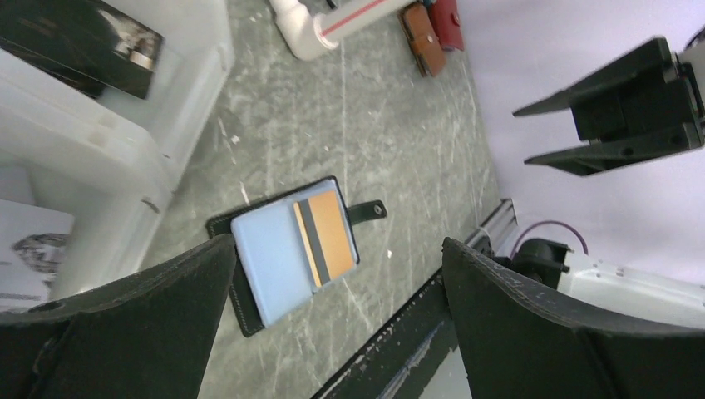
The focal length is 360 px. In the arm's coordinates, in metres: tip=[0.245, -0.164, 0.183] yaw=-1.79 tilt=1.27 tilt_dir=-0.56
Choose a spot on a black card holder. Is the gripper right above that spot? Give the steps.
Black card holder: at (368, 211)
Going straight down, the gripper lands at: (170, 259)
Offset right in the image ≈ 0.209 m
Offset up in the image ≈ 0.067 m
Image right, in the arm's axes = (cos(yaw), sin(yaw)) = (cos(-1.79), sin(-1.79)) = (-0.217, -0.976)
Image up, in the arm's axes = (-sin(yaw), cos(yaw)) = (0.976, -0.217)
Move = offset right * image right + offset up * image up = 0.209 * (-0.217, -0.976) + 0.067 * (0.976, -0.217) = (0.020, -0.219) m
Goal = tip + move = (0.245, -0.164) + (0.020, -0.219) = (0.265, -0.383) m
Distance to move = sqrt(0.020^2 + (-0.219)^2) = 0.220 m
Lined up (within 0.02 m)? 0.220 >= 0.02, so no
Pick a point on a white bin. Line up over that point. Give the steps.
White bin: at (104, 150)
Going straight down, the gripper lands at: (170, 259)
Offset right in the image ≈ -0.068 m
Offset up in the image ≈ 0.045 m
Image right, in the arm's axes = (cos(yaw), sin(yaw)) = (cos(-1.79), sin(-1.79)) = (-0.217, -0.976)
Image up, in the arm's axes = (-sin(yaw), cos(yaw)) = (0.976, -0.217)
Move = offset right * image right + offset up * image up = -0.068 * (-0.217, -0.976) + 0.045 * (0.976, -0.217) = (0.059, 0.057) m
Goal = tip + move = (0.245, -0.164) + (0.059, 0.057) = (0.304, -0.107) m
Distance to move = sqrt(0.059^2 + 0.057^2) = 0.082 m
Already lined up (within 0.02 m)? 0.082 >= 0.02, so no
